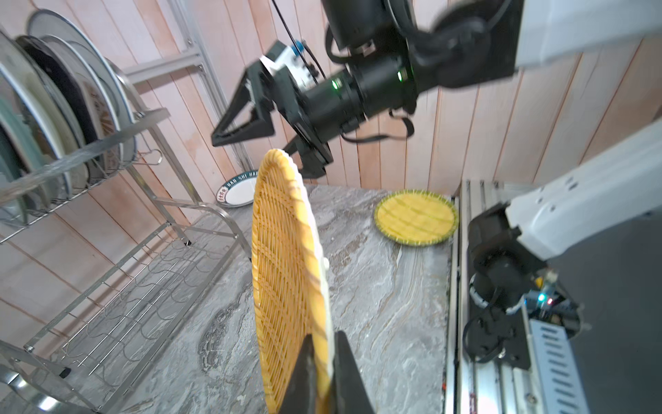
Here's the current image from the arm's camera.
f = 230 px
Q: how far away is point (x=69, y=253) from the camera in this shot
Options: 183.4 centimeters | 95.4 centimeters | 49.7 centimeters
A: 49.7 centimeters
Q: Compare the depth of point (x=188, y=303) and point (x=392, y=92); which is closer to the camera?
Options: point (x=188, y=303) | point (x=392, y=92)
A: point (x=392, y=92)
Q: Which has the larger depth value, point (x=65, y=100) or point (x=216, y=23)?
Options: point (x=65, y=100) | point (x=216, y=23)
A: point (x=216, y=23)
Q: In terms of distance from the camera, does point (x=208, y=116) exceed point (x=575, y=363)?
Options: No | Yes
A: Yes
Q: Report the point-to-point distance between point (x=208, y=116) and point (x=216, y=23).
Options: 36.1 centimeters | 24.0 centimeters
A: 24.0 centimeters
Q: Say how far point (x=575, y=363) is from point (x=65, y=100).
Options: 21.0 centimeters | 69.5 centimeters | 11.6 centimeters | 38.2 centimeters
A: 69.5 centimeters
